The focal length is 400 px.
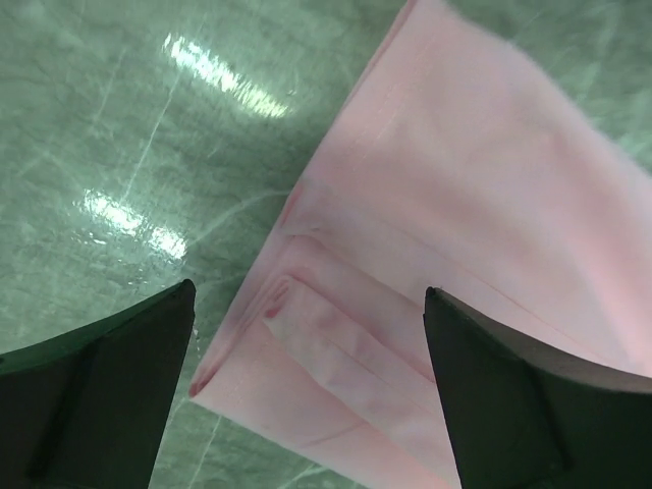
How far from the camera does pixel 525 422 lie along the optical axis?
0.243 ft

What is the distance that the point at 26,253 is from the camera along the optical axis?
0.175m

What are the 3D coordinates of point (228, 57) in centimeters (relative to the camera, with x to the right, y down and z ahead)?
(-4.0, -8.0, 16.6)

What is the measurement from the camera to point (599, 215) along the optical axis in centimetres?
20.8

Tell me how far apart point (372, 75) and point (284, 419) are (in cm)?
17.8

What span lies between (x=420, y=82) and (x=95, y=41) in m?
0.137

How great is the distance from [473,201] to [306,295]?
9.5 centimetres

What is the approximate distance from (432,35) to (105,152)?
151 millimetres

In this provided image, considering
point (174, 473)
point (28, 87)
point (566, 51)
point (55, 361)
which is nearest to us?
point (55, 361)

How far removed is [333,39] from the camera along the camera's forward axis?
0.170 m

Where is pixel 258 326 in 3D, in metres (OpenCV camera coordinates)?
(-0.033, 0.039, 0.198)

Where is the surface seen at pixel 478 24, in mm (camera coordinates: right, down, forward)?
(69, -99, 176)

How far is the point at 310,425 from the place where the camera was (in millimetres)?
216

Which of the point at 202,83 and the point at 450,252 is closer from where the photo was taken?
the point at 202,83

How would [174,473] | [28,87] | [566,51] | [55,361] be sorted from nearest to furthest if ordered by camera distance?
[55,361] < [28,87] < [566,51] < [174,473]

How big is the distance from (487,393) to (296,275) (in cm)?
11.6

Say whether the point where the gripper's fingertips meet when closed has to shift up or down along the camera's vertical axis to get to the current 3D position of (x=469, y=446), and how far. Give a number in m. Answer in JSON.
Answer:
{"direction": "down", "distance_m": 0.034}

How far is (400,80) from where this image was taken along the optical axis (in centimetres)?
17.8

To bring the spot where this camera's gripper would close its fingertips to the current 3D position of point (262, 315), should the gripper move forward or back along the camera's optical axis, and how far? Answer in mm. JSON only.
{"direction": "forward", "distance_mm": 47}

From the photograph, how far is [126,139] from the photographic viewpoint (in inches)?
6.64

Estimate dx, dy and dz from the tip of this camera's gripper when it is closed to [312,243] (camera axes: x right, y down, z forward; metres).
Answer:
(0.000, -0.019, 0.042)

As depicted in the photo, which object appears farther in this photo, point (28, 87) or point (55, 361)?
point (28, 87)

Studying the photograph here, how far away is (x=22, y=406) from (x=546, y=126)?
0.219 meters

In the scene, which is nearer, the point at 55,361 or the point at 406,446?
the point at 55,361

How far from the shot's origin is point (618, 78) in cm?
19.1

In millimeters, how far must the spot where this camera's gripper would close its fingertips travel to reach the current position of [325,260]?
46

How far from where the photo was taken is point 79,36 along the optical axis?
15.7 cm
